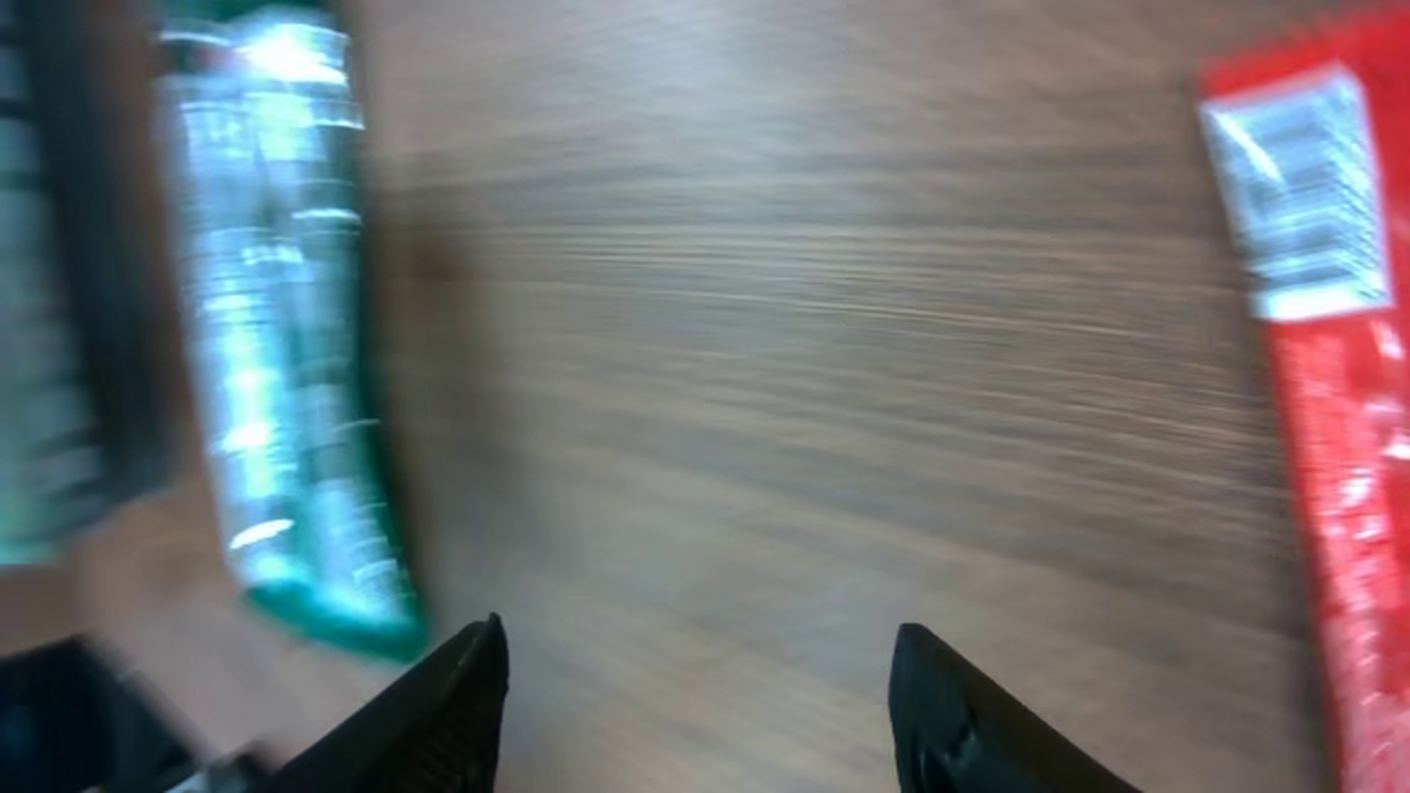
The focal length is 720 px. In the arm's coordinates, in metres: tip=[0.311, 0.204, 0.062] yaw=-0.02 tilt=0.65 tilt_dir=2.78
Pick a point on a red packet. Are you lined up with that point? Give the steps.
Red packet: at (1305, 111)
Going straight down, the gripper lands at: (904, 494)
Gap right in the picture ≈ 0.057 m
Gap up in the picture ≈ 0.072 m
Picture right, in the arm's axes = (cos(yaw), sin(yaw)) = (cos(-0.02), sin(-0.02)) = (1.000, -0.020)
Picture up, in the arm's axes = (-sin(yaw), cos(yaw)) = (0.020, 1.000)
Move = gap right × picture right + gap up × picture up = 0.057 × (1.000, -0.020) + 0.072 × (0.020, 1.000) = (0.058, 0.071) m
Goal = tip + move = (0.311, 0.204) + (0.058, 0.071) = (0.369, 0.275) m
Length of the move = √(0.058² + 0.071²) = 0.092 m
Lined up (within 0.02 m)? 0.092 ≥ 0.02, so no
